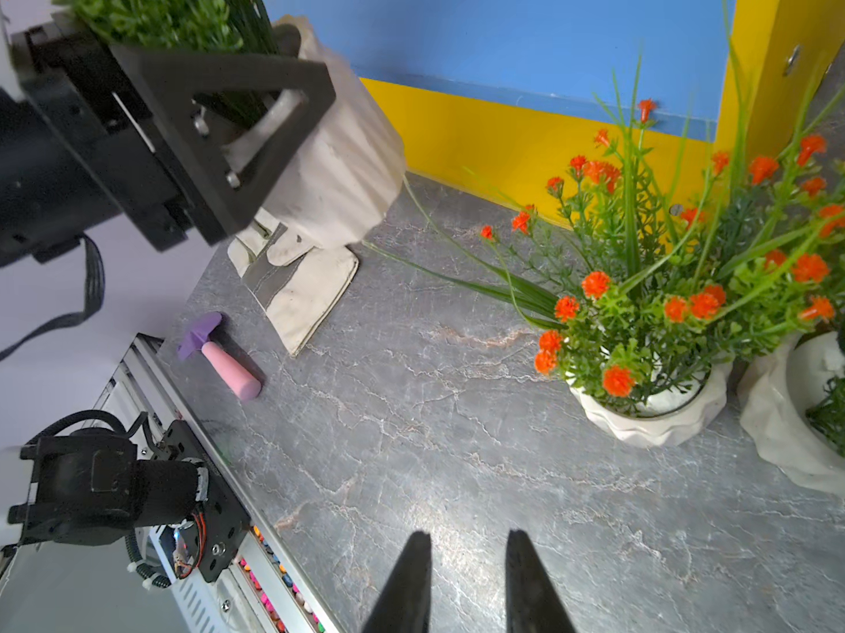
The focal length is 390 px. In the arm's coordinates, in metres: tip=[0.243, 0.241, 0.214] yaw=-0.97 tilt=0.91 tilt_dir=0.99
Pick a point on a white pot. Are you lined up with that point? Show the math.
White pot: pixel (781, 386)
Where the gripper would land if it went straight down: (593, 516)
Error right in the image ≈ 0.100 m
Error up in the image ≈ 0.058 m
Image right, in the arm's axes = (cos(yaw), sin(yaw)) = (cos(-0.97), sin(-0.97)) = (0.565, -0.825)
Image up, in the arm's axes = (-sin(yaw), cos(yaw)) = (0.825, 0.565)
Move = error right * image right + error up * image up = 0.100 * (0.565, -0.825) + 0.058 * (0.825, 0.565) = (0.104, -0.050) m
New position = tip + move = (0.243, 0.241) + (0.104, -0.050) = (0.347, 0.191) m
Distance to move = sqrt(0.104^2 + (-0.050)^2) = 0.115 m
Lined up (within 0.02 m)? 0.115 >= 0.02, so no
